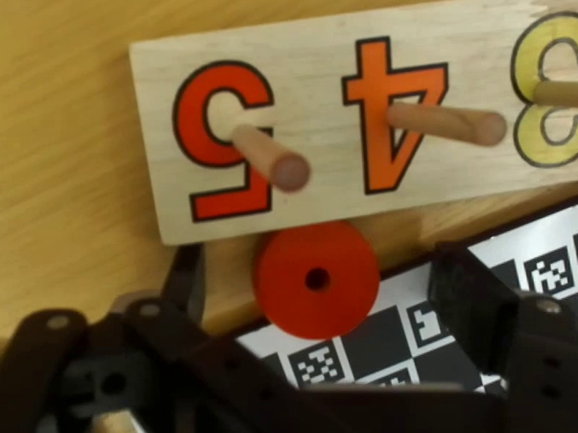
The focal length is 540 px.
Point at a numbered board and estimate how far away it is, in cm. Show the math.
Pixel: (310, 94)
Endpoints: (406, 7), (435, 204)
Size in the image = √((435 − 406)² + (204 − 7)²) = 199 px
True size ≈ 5.3 cm
Depth = focal length × true size ÷ size in the image = 540 × 5.3 ÷ 199 = 14.4 cm
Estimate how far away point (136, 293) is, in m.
0.158
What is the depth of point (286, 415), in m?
0.080
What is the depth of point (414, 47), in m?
0.136
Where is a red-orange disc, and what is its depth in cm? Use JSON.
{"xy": [316, 305], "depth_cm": 15.3}
